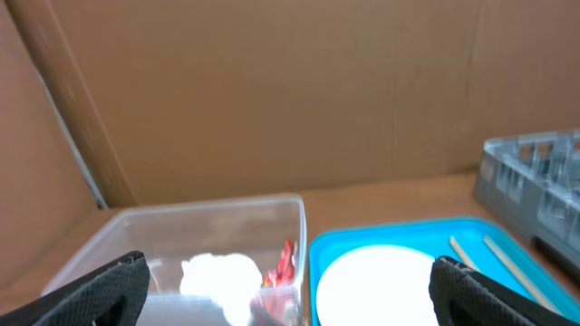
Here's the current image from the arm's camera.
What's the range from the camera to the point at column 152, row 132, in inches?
approx. 26.6 in
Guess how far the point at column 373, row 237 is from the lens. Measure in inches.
approx. 19.5 in
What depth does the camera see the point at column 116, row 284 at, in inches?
approx. 3.1 in
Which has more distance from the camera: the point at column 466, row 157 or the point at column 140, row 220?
the point at column 466, row 157
